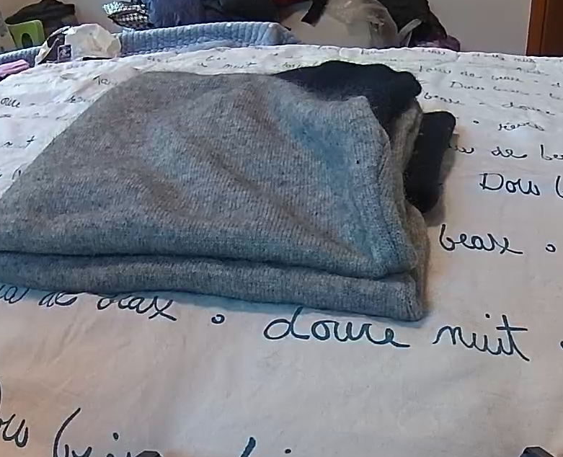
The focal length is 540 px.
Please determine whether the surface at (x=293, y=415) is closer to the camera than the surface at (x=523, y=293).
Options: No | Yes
Yes
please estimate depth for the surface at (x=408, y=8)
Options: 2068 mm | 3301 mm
2068 mm
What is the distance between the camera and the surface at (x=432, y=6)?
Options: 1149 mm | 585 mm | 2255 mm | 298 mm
2255 mm
